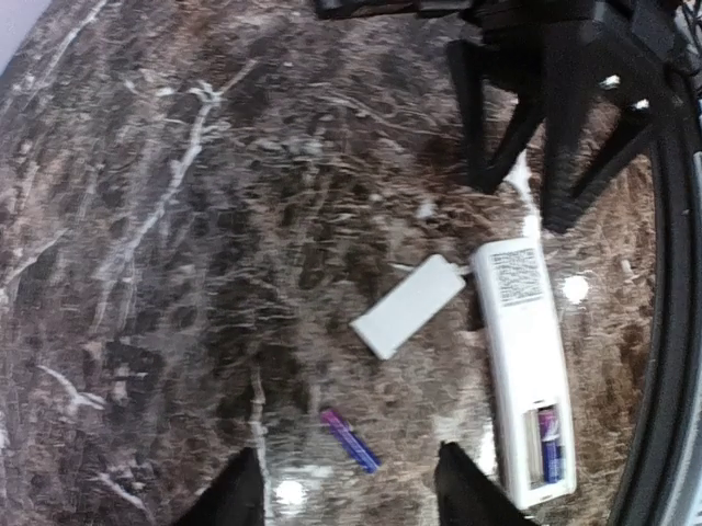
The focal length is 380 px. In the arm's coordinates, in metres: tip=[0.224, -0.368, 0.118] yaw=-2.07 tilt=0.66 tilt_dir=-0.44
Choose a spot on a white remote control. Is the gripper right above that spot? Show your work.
White remote control: pixel (534, 419)
Going straight down, the gripper lands at: (359, 410)
Offset right in the picture ~ 0.092 m
Offset up in the picture ~ -0.010 m
Picture right, in the arm's axes = (cos(yaw), sin(yaw)) = (cos(-2.07), sin(-2.07)) = (-0.479, -0.878)
Picture up, in the arm's axes = (-sin(yaw), cos(yaw)) = (0.878, -0.479)
Move = offset right * picture right + offset up * picture up = 0.092 * (-0.479, -0.878) + (-0.010) * (0.878, -0.479) = (-0.053, -0.076) m
Goal = tip + move = (0.224, -0.368) + (-0.053, -0.076) = (0.171, -0.444) m
Distance to move = sqrt((-0.053)**2 + (-0.076)**2) = 0.093 m
Lined up (within 0.02 m)? 0.093 >= 0.02, so no
